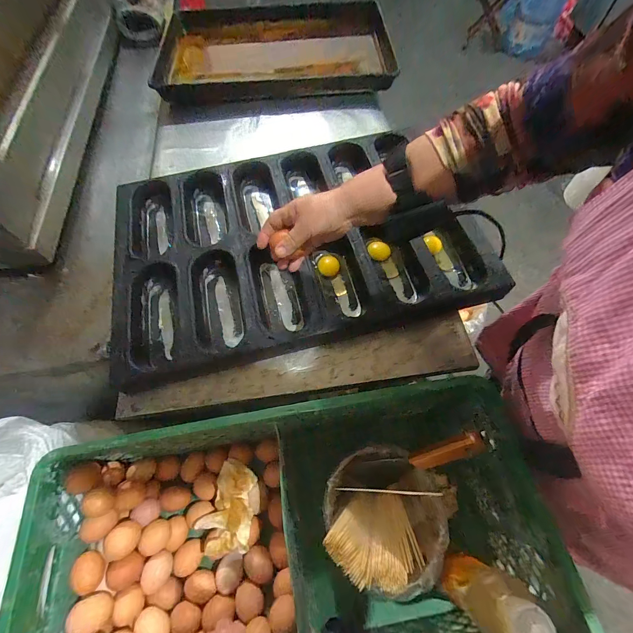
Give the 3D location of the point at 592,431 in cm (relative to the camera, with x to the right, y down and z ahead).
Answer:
(19.2, 8.0, 21.7)

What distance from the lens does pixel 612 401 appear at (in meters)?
0.20

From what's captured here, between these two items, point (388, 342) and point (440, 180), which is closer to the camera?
point (440, 180)

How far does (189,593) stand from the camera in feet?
1.53

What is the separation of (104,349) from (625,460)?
0.64 meters

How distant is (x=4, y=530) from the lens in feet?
1.90

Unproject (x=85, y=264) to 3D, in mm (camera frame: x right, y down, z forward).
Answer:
(-467, -106, 630)

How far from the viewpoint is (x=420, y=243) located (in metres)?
0.53

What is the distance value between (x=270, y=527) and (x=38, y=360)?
18.55 inches

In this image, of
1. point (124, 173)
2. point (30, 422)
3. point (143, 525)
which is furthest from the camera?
point (124, 173)

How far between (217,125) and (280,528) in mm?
834

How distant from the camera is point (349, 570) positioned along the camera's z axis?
40.2 centimetres

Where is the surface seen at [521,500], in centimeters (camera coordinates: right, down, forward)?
(27.7, 24.9, 42.1)

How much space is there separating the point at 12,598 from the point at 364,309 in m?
0.57

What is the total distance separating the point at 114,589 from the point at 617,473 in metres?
0.60

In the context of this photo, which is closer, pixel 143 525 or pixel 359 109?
pixel 143 525

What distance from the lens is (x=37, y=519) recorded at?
0.40 m

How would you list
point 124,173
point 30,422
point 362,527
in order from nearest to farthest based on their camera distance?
point 362,527
point 30,422
point 124,173

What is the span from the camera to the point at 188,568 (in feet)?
1.60

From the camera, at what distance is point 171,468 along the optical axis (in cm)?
55.2

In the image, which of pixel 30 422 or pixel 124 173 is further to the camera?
pixel 124 173

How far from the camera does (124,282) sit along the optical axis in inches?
19.30

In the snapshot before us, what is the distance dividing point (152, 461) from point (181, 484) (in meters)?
0.07
